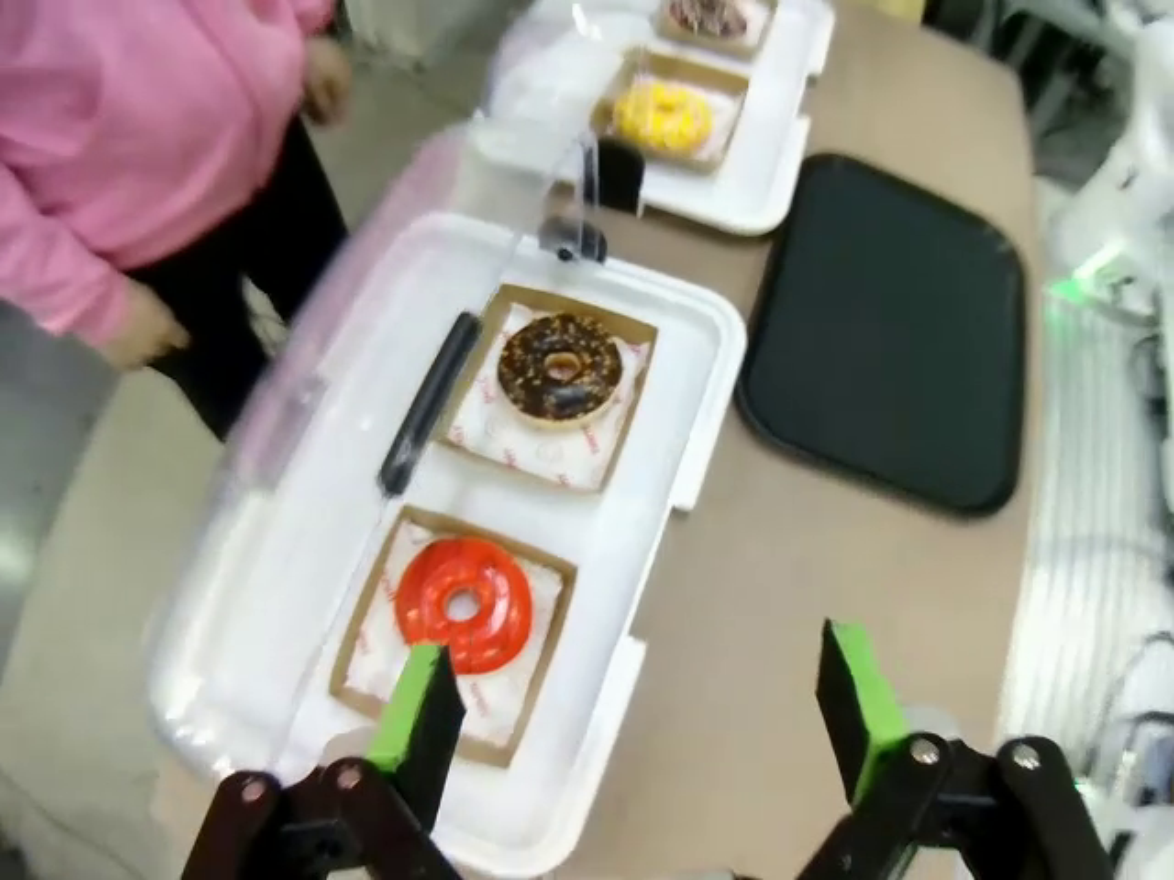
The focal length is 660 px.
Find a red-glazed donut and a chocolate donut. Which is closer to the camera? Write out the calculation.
Red-glazed donut: at (450, 567), depth ≈ 42.2 cm
Chocolate donut: at (560, 367), depth ≈ 49.2 cm
Depths: 42.2 < 49.2
Closer to the camera: red-glazed donut
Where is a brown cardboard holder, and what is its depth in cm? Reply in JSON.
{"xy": [507, 750], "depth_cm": 41.3}
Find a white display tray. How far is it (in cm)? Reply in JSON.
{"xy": [246, 651], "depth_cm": 30.1}
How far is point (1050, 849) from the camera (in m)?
0.069
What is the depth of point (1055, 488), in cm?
64.7
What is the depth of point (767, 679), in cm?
44.5
